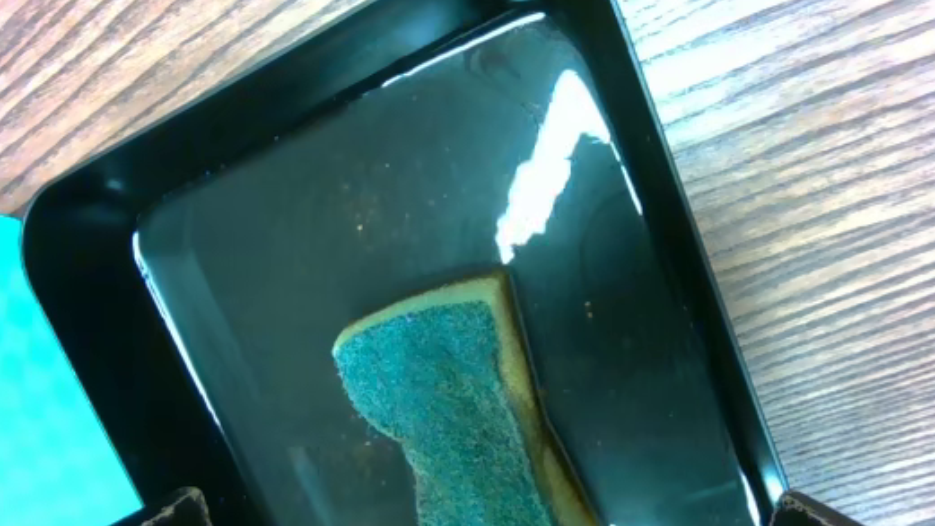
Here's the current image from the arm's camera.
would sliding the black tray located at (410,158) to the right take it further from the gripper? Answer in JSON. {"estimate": false}
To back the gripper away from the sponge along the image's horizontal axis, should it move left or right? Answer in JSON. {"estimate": "right"}
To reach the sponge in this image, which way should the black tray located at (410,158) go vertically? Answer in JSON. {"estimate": "down"}
